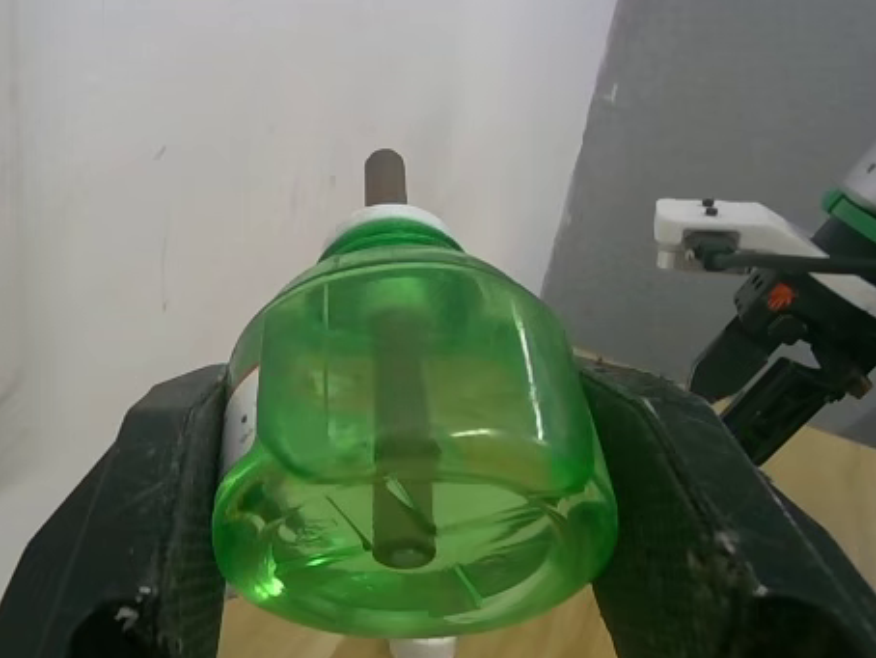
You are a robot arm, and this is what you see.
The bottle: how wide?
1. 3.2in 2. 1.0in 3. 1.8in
3
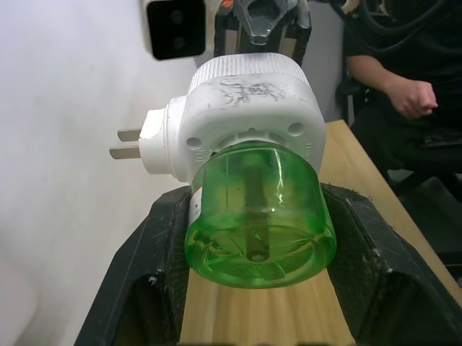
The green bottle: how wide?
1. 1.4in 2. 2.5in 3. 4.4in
1
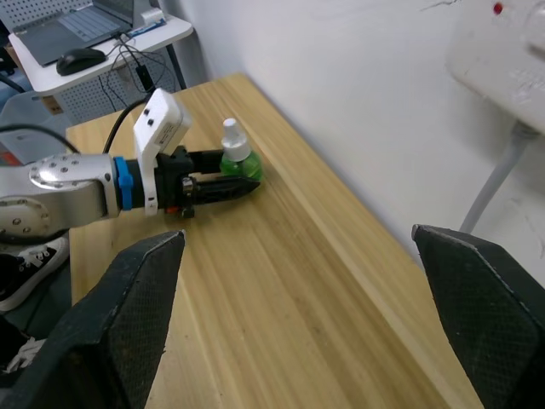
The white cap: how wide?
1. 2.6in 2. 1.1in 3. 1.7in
2
